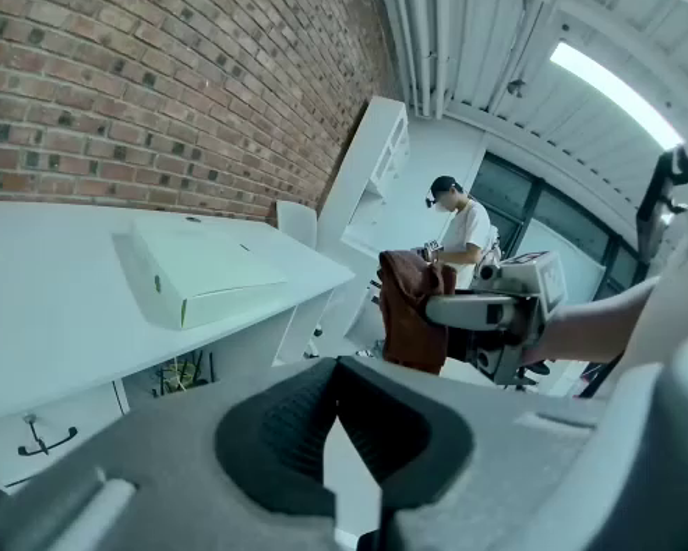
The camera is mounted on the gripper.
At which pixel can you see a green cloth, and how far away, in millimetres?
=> I can't tell, because I don't see any green cloth.
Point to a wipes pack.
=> This image doesn't seem to have a wipes pack in it.
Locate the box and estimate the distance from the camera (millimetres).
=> (201, 271), 318 mm
